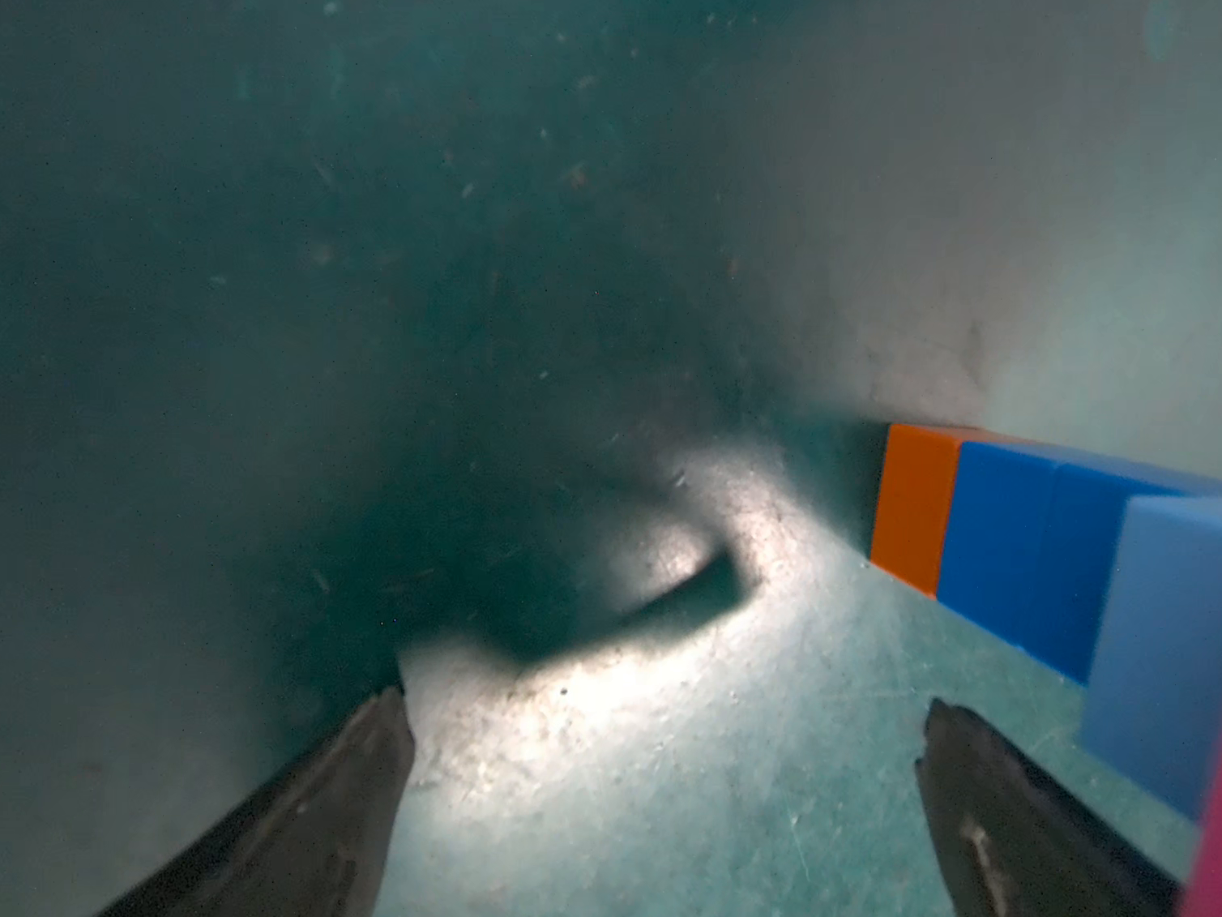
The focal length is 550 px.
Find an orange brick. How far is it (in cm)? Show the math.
Location: (925, 450)
Edges: (882, 569), (957, 427)
Span in pixels = √((957 - 882)² + (569 - 427)²) = 161 px
Actual span ≈ 3.3 cm
Distance from the camera = focal length · actual span / span in pixels = 550 · 3.3 / 161 = 11.3 cm
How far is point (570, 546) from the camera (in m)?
0.101
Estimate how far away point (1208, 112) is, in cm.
14.2
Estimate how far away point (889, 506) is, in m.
0.121
